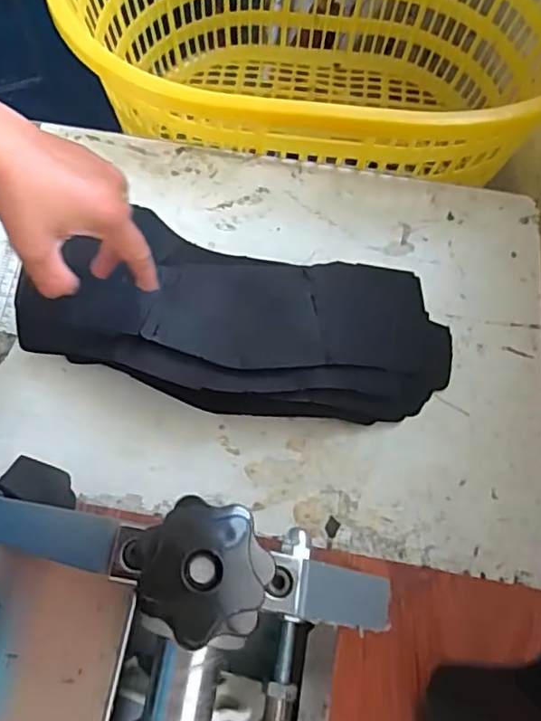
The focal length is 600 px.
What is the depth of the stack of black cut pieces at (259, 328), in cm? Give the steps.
Edge pixels: (22, 275), (451, 380)
Real span ≈ 38.9 cm
Apparent span = √((451 - 22)² + (380 - 275)²) = 442 px
Distance from the camera = focal length × real span / apparent span = 600 × 38.9 / 442 = 52.8 cm
